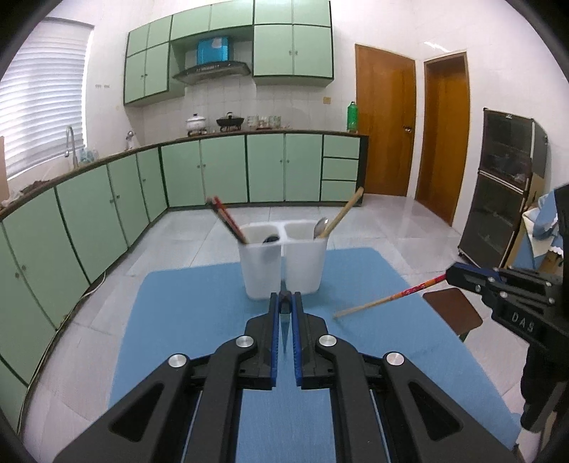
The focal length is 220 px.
For the spot at (354,169) and the red-topped chopstick at (229,219), whose distance to the camera is larger? the spot at (354,169)
For the blue mat at (199,321) and the spot at (226,130), whose distance to the camera is larger? the spot at (226,130)
For the metal spoon at (320,227) and the wooden chopstick at (341,213), whose distance to the camera is larger? the metal spoon
For the spot at (416,192) and the spot at (215,167), whose distance to the camera is larger? the spot at (416,192)
